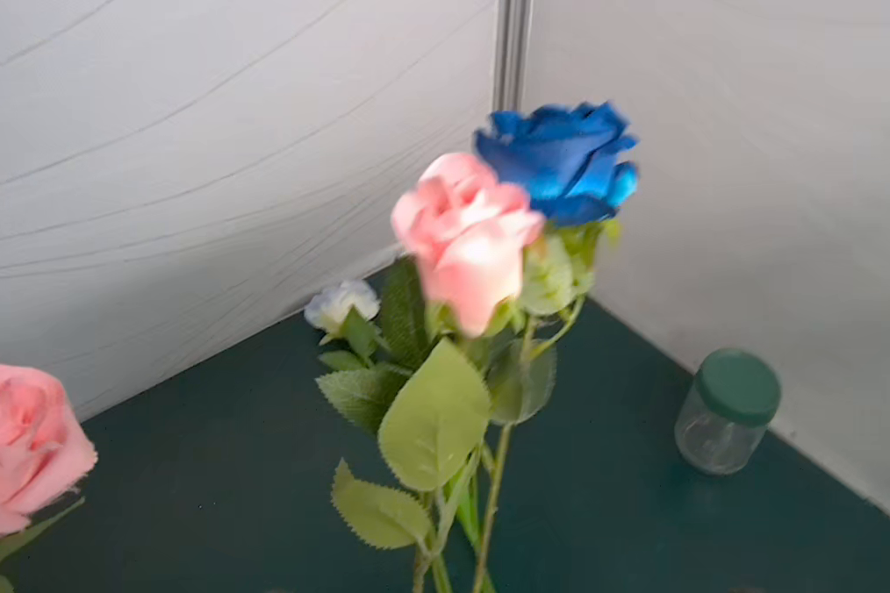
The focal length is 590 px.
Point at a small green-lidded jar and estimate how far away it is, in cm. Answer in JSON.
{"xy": [729, 407], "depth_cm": 59.1}
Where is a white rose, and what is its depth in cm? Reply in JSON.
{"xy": [349, 297], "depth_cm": 74.1}
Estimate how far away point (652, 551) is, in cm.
59.0
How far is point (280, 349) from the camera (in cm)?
73.6
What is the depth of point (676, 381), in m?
0.748
